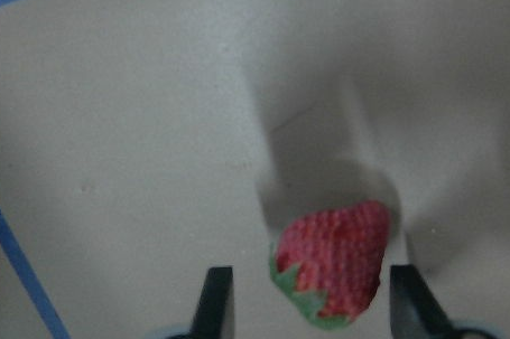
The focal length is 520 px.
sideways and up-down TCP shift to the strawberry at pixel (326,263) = Right by 0.3 centimeters / up by 1.7 centimeters
